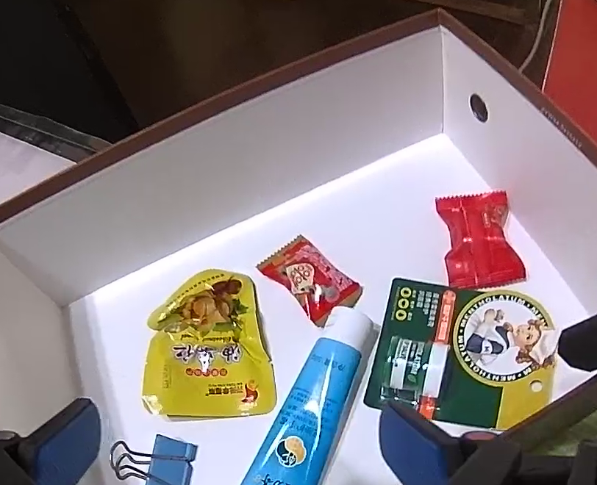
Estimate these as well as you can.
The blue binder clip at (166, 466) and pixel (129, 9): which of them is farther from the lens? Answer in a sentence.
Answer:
Checking the blue binder clip at (166, 466) against pixel (129, 9), the farther from the camera turns out to be pixel (129, 9).
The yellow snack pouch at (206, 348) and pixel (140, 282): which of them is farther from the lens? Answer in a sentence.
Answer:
Checking the yellow snack pouch at (206, 348) against pixel (140, 282), the farther from the camera turns out to be pixel (140, 282).
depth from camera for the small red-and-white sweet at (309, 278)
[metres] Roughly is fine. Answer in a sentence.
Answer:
In this image, the depth of the small red-and-white sweet at (309, 278) is roughly 0.36 m.
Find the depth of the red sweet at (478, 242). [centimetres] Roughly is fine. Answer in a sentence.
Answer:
Relative to the camera, the red sweet at (478, 242) sits at a depth of 34 cm.
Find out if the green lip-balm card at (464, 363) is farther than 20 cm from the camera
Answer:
yes
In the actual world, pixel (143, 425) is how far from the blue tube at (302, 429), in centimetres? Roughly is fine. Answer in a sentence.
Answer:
distance from pixel (143, 425) to the blue tube at (302, 429) is roughly 11 cm
